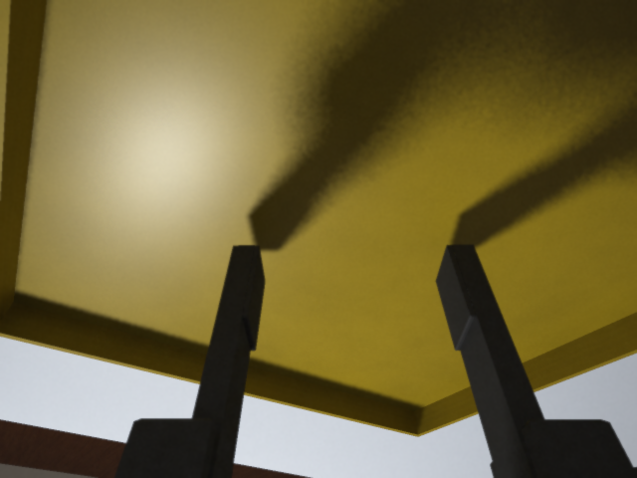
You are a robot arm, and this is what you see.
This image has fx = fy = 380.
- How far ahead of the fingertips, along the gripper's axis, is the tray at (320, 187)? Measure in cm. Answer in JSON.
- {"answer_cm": 0.8}
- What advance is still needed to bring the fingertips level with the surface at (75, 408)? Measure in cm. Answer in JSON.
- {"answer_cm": 2.0}
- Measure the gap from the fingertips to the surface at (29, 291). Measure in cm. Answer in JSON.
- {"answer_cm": 14.2}
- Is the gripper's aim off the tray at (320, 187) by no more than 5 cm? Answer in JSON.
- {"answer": true}
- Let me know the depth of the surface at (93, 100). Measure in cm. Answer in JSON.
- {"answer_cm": 10.4}
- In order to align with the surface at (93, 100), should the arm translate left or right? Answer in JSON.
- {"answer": "left"}
